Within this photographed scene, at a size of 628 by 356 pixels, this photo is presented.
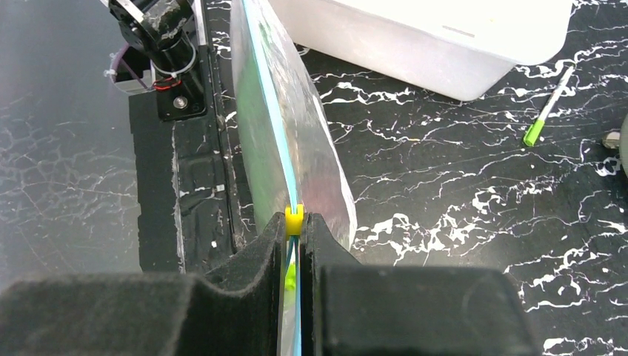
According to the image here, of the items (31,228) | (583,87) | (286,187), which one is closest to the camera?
(286,187)

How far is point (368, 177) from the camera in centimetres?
43.9

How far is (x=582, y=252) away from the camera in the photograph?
0.41 metres

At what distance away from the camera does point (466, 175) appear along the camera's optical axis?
1.450 ft

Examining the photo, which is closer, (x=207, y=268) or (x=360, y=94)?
(x=207, y=268)

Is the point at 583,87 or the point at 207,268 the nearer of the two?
the point at 207,268

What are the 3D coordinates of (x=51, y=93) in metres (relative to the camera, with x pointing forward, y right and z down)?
(0.476, -0.394, -0.132)

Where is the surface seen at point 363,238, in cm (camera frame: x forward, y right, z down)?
(41.3, 6.4, 7.3)

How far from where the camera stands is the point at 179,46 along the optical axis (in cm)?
42.4

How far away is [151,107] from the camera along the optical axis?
1.538 feet

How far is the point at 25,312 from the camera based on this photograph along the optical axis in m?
0.03

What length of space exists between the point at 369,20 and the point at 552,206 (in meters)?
0.34

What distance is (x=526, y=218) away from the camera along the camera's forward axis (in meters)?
0.42

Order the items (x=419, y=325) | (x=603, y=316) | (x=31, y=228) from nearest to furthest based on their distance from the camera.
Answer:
(x=419, y=325) < (x=603, y=316) < (x=31, y=228)

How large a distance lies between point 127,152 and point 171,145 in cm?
6.2

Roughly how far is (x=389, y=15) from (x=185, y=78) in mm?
302

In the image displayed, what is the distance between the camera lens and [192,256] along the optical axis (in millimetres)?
405

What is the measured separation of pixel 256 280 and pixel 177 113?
0.45 meters

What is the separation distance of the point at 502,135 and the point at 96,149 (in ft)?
1.90

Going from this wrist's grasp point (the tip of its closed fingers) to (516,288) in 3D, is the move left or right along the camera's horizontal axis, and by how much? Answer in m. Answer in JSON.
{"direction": "right", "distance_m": 0.029}

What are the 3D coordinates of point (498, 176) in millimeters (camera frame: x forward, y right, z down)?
(442, 255, -7)

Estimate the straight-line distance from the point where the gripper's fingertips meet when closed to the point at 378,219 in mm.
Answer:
289

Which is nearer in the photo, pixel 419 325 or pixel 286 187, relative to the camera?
pixel 419 325

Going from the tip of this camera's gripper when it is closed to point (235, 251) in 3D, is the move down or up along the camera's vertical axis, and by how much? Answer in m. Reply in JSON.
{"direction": "down", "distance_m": 0.072}

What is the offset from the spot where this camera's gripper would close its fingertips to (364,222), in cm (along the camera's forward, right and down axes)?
(27.1, 7.4, 3.6)

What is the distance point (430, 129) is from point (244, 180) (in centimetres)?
27.3

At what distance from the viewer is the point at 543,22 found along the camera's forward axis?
1.189 feet
